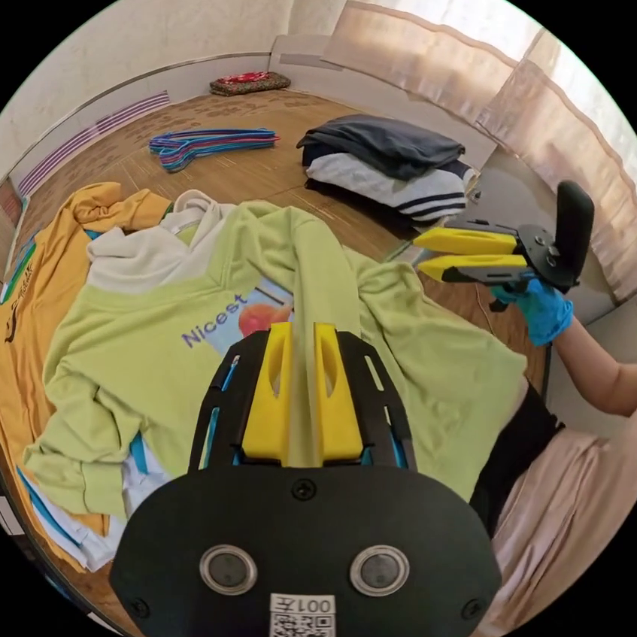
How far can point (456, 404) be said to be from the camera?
0.267 meters

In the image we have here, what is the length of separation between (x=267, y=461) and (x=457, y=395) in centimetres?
32.1

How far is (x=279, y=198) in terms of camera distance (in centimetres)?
45.1

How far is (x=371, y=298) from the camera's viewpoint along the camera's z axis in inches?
12.90

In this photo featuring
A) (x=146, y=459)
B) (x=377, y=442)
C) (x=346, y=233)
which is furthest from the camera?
(x=346, y=233)

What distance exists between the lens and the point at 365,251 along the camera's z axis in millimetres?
416

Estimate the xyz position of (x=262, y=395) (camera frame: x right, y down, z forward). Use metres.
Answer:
(-0.022, 0.030, 0.077)

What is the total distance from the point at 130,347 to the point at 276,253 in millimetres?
263

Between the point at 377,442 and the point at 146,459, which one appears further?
the point at 146,459

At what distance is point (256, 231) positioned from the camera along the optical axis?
1.030 ft

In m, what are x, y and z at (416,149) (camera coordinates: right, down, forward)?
(0.194, -0.334, 0.313)

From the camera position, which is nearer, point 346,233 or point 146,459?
point 146,459

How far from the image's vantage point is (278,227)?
35.0 cm

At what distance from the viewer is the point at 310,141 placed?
44.1cm

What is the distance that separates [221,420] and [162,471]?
25.0 centimetres

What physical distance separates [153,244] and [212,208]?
0.402 feet

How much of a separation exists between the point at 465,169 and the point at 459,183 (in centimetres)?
9.5

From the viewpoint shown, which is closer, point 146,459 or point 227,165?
point 146,459

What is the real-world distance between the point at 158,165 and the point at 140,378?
0.746 m

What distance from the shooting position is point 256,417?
69mm

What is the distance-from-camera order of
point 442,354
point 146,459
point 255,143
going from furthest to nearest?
point 255,143, point 442,354, point 146,459

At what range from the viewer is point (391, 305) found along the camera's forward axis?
327 mm

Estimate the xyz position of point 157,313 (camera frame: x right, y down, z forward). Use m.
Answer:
(-0.234, -0.008, 0.254)
